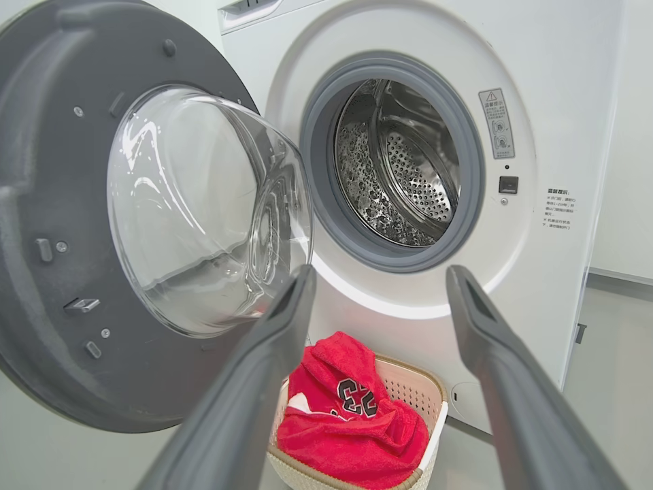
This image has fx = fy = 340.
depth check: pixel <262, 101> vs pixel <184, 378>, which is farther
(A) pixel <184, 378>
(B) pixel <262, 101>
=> (B) pixel <262, 101>
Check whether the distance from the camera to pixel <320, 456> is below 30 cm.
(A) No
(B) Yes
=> (A) No
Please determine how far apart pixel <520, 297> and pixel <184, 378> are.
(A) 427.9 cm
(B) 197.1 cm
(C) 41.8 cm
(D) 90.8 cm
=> (C) 41.8 cm
